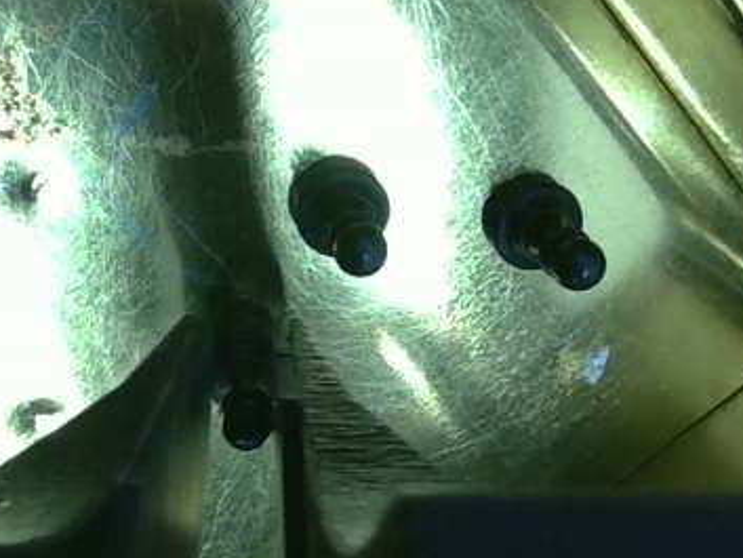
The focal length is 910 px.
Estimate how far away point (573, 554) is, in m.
0.032
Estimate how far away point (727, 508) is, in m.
0.034
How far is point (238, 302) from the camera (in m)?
0.159
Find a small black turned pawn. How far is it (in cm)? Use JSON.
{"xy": [537, 236], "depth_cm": 14.7}
